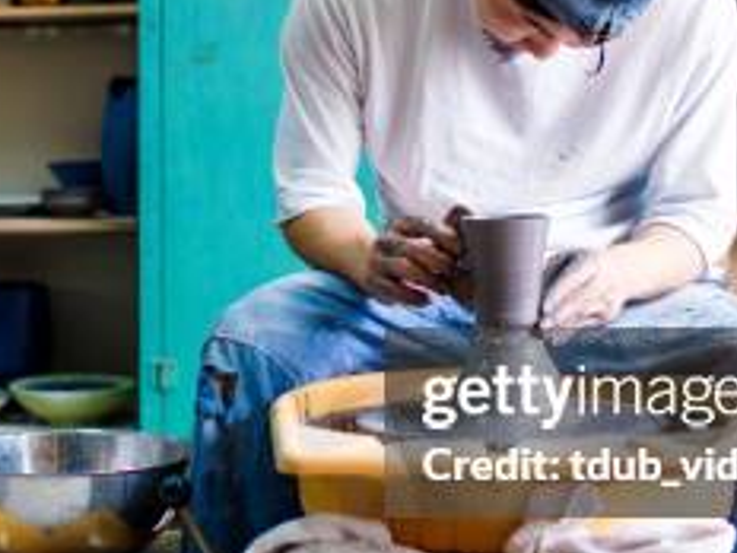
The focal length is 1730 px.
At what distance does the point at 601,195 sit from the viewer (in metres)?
2.29

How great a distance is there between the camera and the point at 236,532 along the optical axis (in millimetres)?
2028

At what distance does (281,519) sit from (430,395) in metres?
0.31

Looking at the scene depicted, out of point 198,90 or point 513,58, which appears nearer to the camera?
point 513,58

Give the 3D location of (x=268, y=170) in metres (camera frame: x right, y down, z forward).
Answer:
(-0.23, -0.25, 4.02)

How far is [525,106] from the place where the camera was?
2.24m

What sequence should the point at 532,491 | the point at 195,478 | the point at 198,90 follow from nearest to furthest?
the point at 532,491
the point at 195,478
the point at 198,90

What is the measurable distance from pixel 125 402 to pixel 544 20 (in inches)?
103

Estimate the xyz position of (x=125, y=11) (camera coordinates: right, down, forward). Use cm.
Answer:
(-61, -67, 431)

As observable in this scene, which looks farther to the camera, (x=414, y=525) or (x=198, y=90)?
(x=198, y=90)

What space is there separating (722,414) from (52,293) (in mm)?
3119

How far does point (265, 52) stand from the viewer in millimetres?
4016

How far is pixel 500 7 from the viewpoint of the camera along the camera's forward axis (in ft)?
6.59

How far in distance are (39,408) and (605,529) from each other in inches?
109

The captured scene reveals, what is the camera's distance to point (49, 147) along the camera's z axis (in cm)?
472

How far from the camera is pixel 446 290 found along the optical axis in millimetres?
2016

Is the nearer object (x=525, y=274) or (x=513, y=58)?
(x=525, y=274)

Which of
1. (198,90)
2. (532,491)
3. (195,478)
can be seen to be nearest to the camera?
(532,491)

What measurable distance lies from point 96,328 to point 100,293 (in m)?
0.10

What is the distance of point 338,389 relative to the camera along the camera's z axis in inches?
74.2

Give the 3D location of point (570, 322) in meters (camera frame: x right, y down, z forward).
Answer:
(0.22, 0.05, 1.97)

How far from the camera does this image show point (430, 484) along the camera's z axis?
1678 millimetres

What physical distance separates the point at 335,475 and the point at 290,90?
0.74m
